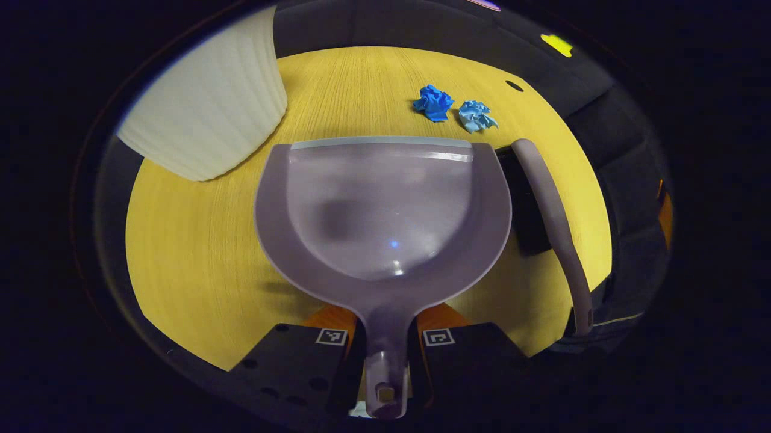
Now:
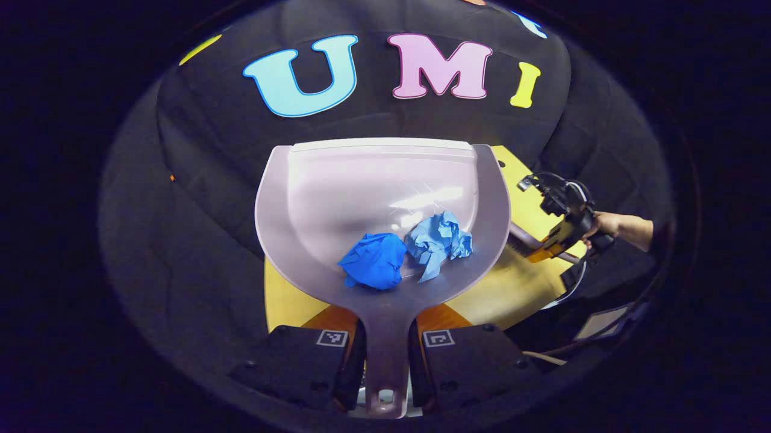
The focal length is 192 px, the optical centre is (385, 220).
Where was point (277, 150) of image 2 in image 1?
moved
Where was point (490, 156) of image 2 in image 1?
moved
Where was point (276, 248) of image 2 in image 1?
moved
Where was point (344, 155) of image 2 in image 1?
moved
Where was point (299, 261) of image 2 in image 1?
moved
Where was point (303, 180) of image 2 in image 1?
moved
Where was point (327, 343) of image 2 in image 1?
on the gripper
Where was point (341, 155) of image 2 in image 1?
moved
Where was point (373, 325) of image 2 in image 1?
on the gripper
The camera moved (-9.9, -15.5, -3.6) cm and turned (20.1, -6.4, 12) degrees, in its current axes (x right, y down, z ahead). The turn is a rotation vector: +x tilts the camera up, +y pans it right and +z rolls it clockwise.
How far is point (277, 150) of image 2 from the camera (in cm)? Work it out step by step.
Same point in image 1: it moved, so can't triangulate
Estimated depth ~ 14.3 cm
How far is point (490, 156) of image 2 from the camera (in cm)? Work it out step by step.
Same point in image 1: it moved, so can't triangulate
Estimated depth ~ 14.6 cm
